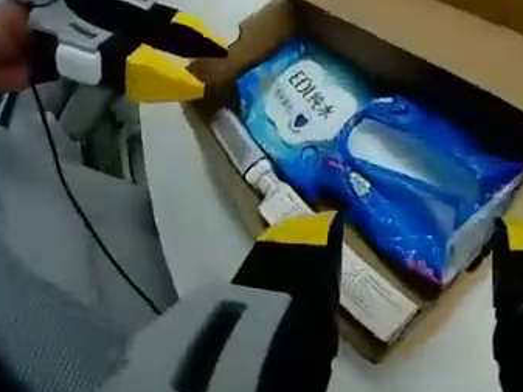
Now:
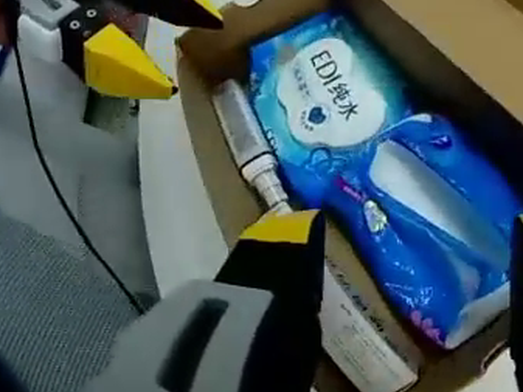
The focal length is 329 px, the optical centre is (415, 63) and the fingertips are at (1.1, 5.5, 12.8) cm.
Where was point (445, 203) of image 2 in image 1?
[414, 156]
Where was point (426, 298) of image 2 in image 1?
[415, 243]
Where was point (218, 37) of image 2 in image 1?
[211, 72]
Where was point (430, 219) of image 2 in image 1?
[404, 171]
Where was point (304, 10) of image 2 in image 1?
[277, 41]
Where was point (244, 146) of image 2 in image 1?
[243, 156]
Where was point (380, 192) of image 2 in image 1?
[360, 161]
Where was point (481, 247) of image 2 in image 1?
[450, 184]
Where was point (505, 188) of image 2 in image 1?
[460, 132]
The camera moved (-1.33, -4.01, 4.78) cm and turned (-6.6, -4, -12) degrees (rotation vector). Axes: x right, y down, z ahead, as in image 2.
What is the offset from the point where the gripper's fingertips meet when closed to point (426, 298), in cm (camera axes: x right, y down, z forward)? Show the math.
In image 1: (415, 243)
Lens distortion: too large to triangulate
Depth ≈ 14.8 cm
Right of the camera ≈ 0.6 cm
Down from the camera ≈ 13.0 cm
From the fingertips = (right, down, depth) - fingertips = (0.6, 13.0, 14.8) - (1.1, 5.5, 12.8) = (-0.5, 7.5, 2.0) cm
Between the fingers? no
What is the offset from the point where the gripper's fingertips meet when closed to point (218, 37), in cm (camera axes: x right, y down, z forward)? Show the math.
In image 1: (211, 72)
Lens distortion: large, but it mostly cancels out here
With the camera's turn undone = (211, 72) rotated by (6.6, 4, 12) degrees = (246, -4)
Shift in y = -4 - 37 = -41 px
Pixels from centre = -4 - 63 = -67 px
Depth = (focal length × move down - pixels from centre × move ahead) / shift = (329 × (-4.01) - (-67) × 4.78) / (-41) = (-1319.29 - (-320.26)) / (-41) = -999.03 / (-41) = 24.4 cm
Right of the camera ≈ -16.9 cm
Down from the camera ≈ -2.2 cm
From the fingertips = (right, down, depth) - fingertips = (-16.9, -2.2, 24.4) - (1.1, 5.5, 12.8) = (-18.0, -7.7, 11.6) cm
Between the fingers? no
